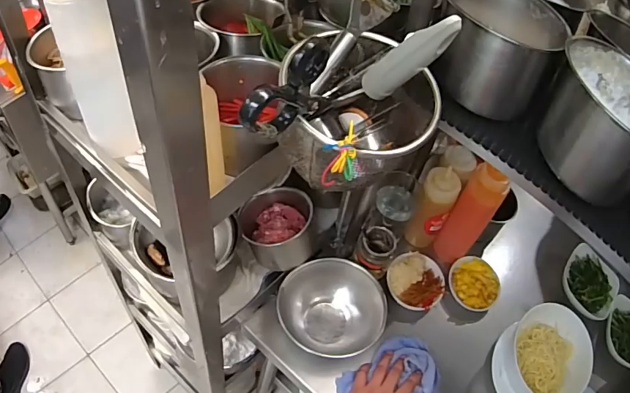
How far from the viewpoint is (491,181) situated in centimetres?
69.7

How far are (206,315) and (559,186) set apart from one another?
0.455 meters

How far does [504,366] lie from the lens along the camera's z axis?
0.730m

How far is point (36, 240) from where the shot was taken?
1.645 meters

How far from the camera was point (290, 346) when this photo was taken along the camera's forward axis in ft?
2.497

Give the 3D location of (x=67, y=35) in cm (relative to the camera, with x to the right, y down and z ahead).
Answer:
(-23.1, -16.0, 37.2)

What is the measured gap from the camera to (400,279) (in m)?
0.805

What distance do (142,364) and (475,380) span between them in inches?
47.12

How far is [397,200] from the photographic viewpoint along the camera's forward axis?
81.1 cm

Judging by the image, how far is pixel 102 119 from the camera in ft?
1.502

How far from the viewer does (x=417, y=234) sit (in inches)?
34.03

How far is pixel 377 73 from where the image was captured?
32.7cm

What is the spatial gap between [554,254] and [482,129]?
0.559 meters

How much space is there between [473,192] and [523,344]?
0.296 meters

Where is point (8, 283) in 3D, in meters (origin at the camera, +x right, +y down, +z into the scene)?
(-1.208, 0.368, 1.498)

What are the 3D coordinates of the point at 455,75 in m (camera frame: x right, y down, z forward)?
(0.160, -0.127, 0.469)
